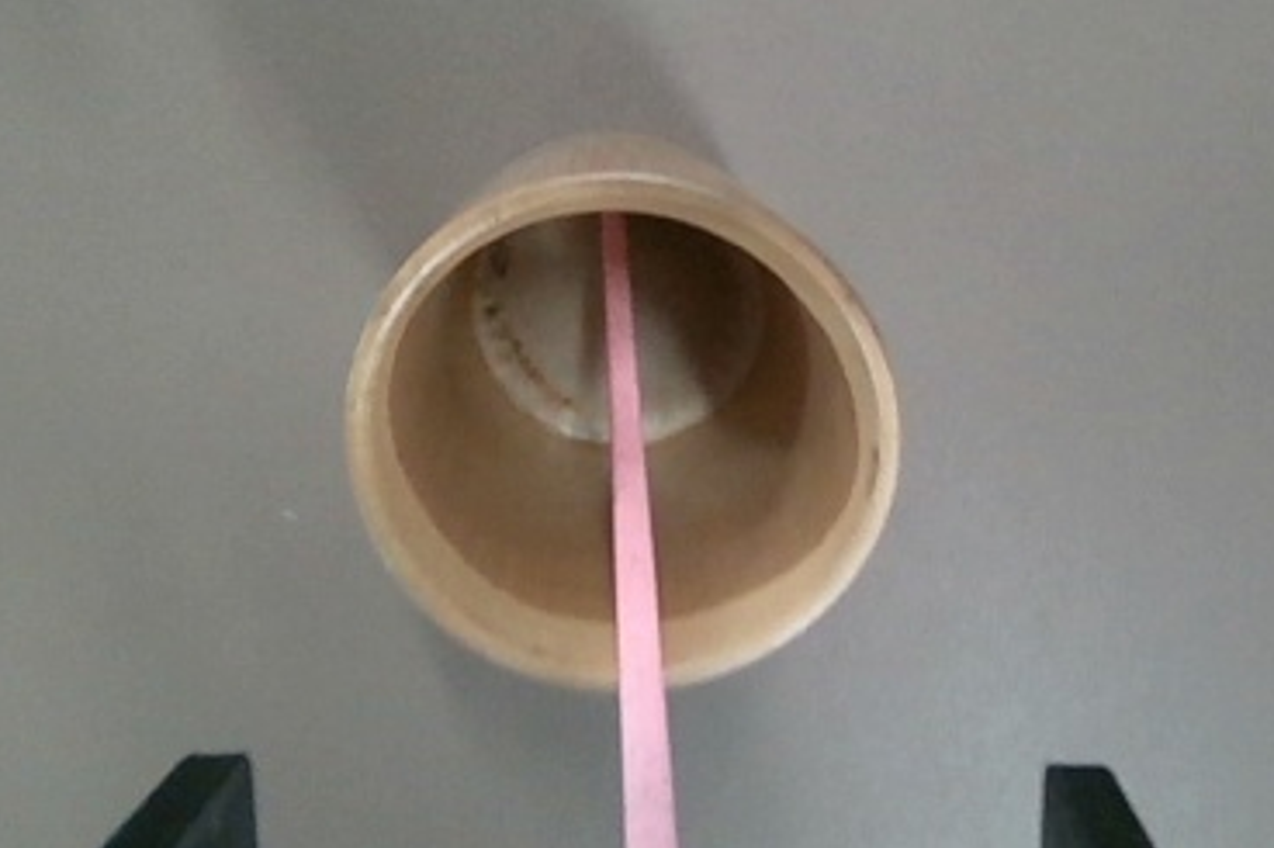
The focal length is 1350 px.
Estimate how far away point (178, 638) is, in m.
0.322
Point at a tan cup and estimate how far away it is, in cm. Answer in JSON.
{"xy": [784, 517], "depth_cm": 23.1}
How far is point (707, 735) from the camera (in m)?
0.341
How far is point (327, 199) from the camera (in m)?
0.307
